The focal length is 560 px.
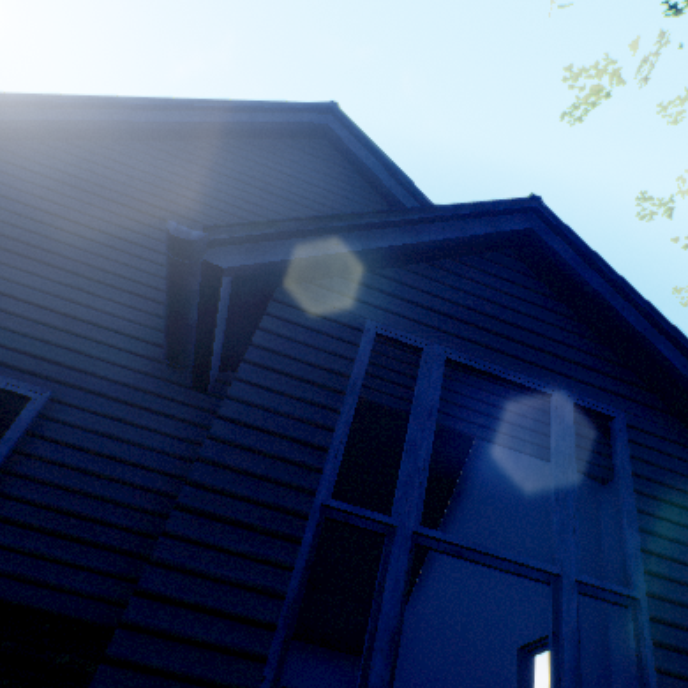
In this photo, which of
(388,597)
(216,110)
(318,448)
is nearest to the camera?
(388,597)

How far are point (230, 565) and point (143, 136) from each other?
5690 mm

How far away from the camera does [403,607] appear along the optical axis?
138 inches

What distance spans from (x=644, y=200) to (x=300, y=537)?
37.5 ft

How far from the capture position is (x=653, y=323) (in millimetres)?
4933

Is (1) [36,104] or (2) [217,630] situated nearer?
(2) [217,630]

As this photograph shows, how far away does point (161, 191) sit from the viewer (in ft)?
22.5

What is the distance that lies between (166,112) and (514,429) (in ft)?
18.1

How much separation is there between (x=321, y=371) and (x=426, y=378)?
0.86 meters

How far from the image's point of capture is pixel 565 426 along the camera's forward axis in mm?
4641

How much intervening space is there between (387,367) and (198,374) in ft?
6.39

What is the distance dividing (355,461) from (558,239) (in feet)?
27.4

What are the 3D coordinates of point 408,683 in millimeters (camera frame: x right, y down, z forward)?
(1376, 6943, 11425)

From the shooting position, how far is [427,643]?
11114 mm

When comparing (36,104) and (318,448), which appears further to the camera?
(36,104)

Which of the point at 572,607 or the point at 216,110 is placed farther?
the point at 216,110

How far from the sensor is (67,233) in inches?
242

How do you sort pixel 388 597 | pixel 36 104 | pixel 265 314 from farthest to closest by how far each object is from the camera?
pixel 36 104, pixel 265 314, pixel 388 597

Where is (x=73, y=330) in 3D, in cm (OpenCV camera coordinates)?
(-239, -12, 547)

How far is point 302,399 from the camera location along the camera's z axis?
421 cm

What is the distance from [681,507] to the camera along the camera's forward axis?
4.42 meters

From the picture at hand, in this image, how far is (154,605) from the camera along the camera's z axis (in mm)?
3206

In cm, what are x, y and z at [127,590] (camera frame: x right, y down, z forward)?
(-151, 176, 427)
